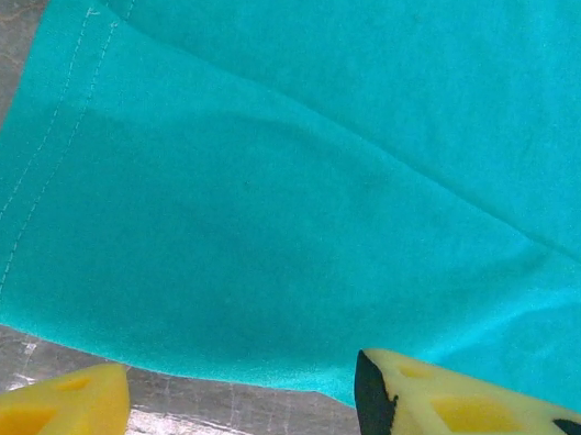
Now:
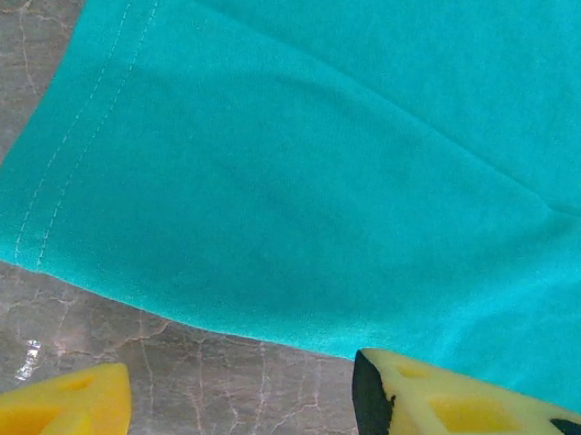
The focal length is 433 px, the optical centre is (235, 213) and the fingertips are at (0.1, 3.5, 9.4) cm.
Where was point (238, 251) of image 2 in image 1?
[198, 296]
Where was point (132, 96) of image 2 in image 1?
[86, 138]
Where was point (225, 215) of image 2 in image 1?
[187, 258]
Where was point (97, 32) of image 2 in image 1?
[46, 75]
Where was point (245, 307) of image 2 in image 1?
[205, 353]
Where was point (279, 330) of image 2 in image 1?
[241, 374]
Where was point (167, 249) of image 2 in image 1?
[127, 295]
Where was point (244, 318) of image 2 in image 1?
[204, 364]
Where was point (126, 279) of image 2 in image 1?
[84, 328]
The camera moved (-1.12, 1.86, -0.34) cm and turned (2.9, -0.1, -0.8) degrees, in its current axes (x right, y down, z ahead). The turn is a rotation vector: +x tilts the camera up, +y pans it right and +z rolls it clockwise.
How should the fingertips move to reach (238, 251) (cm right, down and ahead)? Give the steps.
Same point in image 1: (198, 296)
Lens distortion: small
With the camera's turn undone = (198, 296) rotated by (-2.9, 0.1, 0.8) degrees = (197, 318)
Parallax in y = 318 - 251 = 67 px
Pixels from centre = 318 - 213 = 105 px
Depth = (focal length * move down - pixels from centre * move ahead) / parallax = (433 * 1.86 - 105 * (-0.34)) / 67 = (805.38 - (-35.7)) / 67 = 841.08 / 67 = 12.6 cm
Right of the camera = (x - centre x) * depth / focal length = (238 - 235) * 12.6 / 433 = 0.1 cm
Down from the camera = (y - centre y) * depth / focal length = (251 - 213) * 12.6 / 433 = 1.1 cm
Offset = (right, down, depth) - fingertips = (0.1, 1.1, 12.6) - (0.1, 3.5, 9.4) = (0.0, -2.4, 3.2) cm
Between the fingers? no
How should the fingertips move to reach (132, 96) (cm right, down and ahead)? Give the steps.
Same point in image 1: (86, 138)
Lens distortion: small
With the camera's turn undone = (86, 138) rotated by (-2.9, 0.1, 0.8) degrees = (89, 158)
Parallax in y = 158 - 96 = 62 px
Pixels from centre = 158 - 213 = -55 px
Depth = (focal length * move down - pixels from centre * move ahead) / parallax = (433 * 1.86 - (-55) * (-0.34)) / 62 = (805.38 - 18.7) / 62 = 786.68 / 62 = 12.7 cm
Right of the camera = (x - centre x) * depth / focal length = (132 - 235) * 12.7 / 433 = -3.0 cm
Down from the camera = (y - centre y) * depth / focal length = (96 - 213) * 12.7 / 433 = -3.4 cm
Offset = (right, down, depth) - fingertips = (-3.0, -3.4, 12.7) - (0.1, 3.5, 9.4) = (-3.1, -6.9, 3.3) cm
Between the fingers? no
